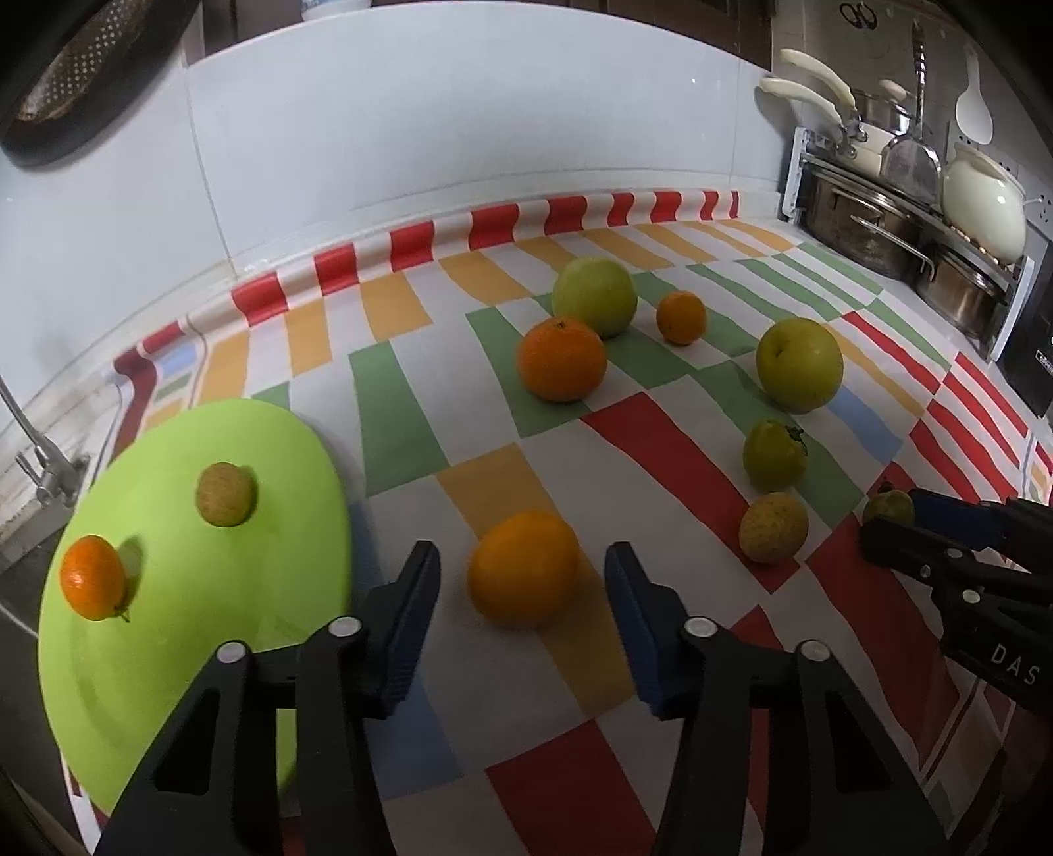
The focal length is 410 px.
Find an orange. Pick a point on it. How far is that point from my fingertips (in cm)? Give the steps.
Where the fingertips would meet: at (520, 553), depth ≈ 13.1 cm
Orange: at (524, 568), depth ≈ 10.9 cm
Ahead = object depth - fingertip depth = 10.9 - 13.1 = -2.2 cm
Right of the fingertips ≈ 0.1 cm
Down from the fingertips ≈ -0.1 cm
Straight-line distance = sqrt(ahead^2 + right^2 + down^2) = sqrt((-2.2)^2 + 0.1^2 + (-0.1)^2) = 2.2 cm
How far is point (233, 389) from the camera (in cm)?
21.8
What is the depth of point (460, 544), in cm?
14.2
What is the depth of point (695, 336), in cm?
21.2
